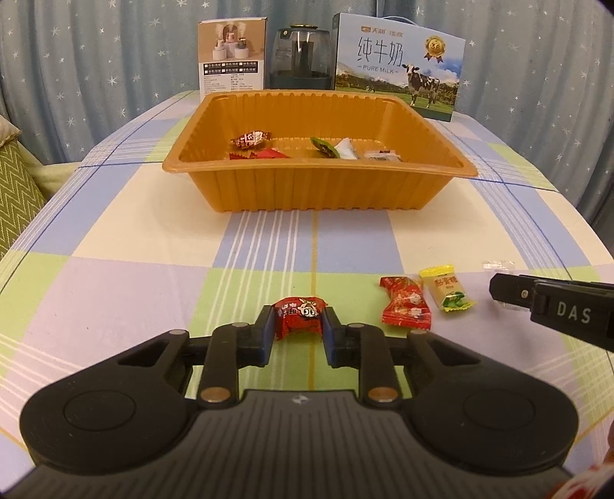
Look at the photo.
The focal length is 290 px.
Query: What's the distance to the spot at pixel (104, 133) from the camera position in millimetres? Tell me briefly.
Result: Depth: 798mm.
Query: For my depth test, please say which of the table @ (152, 237) and the spot at pixel (158, 63) is the farther object. Tell me briefly.
Result: The spot at pixel (158, 63) is farther.
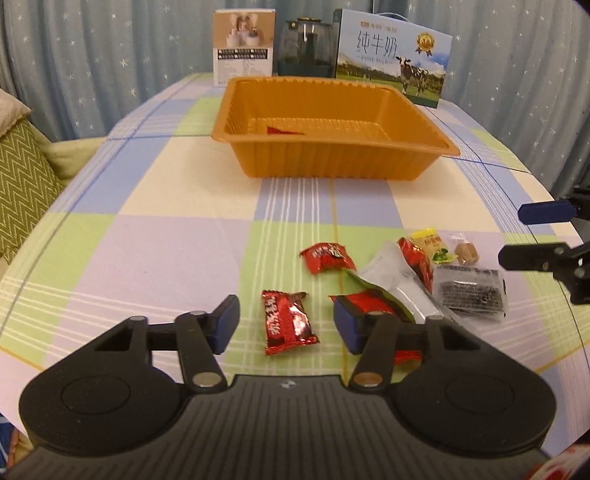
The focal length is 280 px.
Query: What's the distance to the white pouch @ (391, 281) from the camera position in millimetres? Tell me briefly.
Result: Depth: 185mm.
Query: For my depth test, please say which of the dark red candy @ (289, 321) and the white box @ (244, 48) is the farther object. Tell me briefly.
Result: The white box is farther.
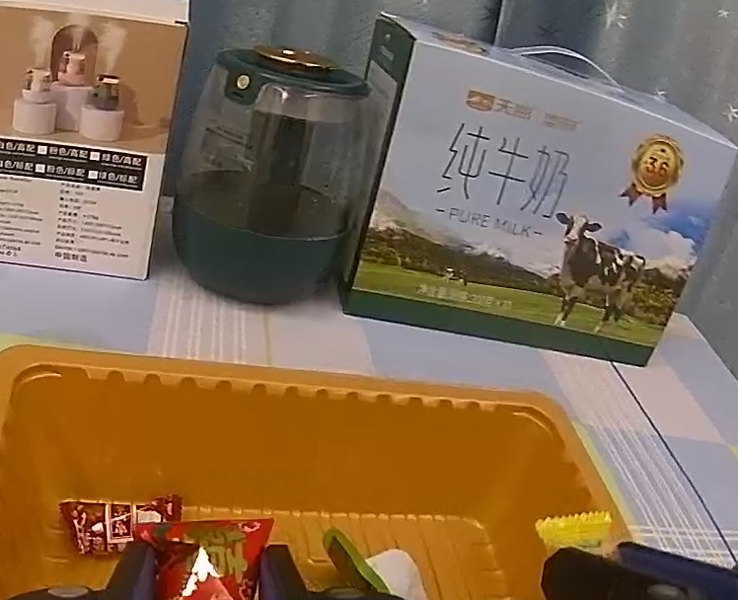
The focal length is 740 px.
Query: What's the distance to the spot at pixel (712, 104) from the camera position in millimetres? Tell me briefly.
Result: Depth: 710mm.
Query: For my depth test, please say which of the orange plastic tray @ (279, 437) and the humidifier box @ (72, 151) is the farther object. Tell me briefly.
Result: The humidifier box is farther.
